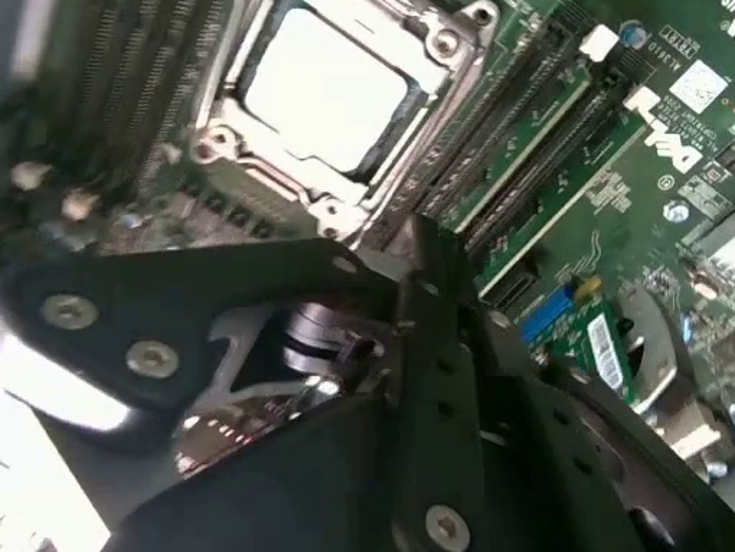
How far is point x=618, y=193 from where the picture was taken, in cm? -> about 19.4 centimeters
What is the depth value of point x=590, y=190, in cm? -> about 19.5 centimeters
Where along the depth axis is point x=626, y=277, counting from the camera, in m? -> about 0.210 meters
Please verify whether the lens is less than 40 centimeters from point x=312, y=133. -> yes
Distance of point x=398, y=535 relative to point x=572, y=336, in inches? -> about 5.9 inches
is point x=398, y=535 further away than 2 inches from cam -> yes
